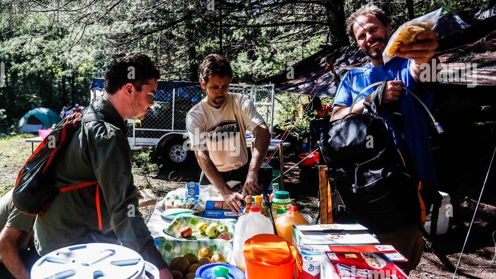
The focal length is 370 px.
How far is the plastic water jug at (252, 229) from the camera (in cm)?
169.8
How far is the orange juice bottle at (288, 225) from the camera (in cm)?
174.7
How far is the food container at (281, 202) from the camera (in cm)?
207.0
